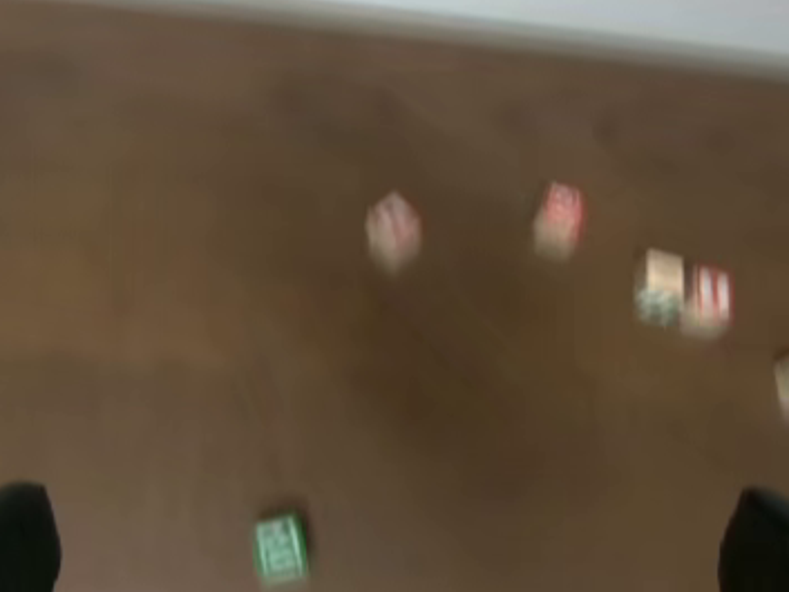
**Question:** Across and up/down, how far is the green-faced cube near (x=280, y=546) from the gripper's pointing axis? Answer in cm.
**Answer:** Shift 6.4 centimeters left and 28.1 centimeters down.

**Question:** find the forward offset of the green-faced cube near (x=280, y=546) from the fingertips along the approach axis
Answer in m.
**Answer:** Roughly 0.254 meters ahead of the tips.

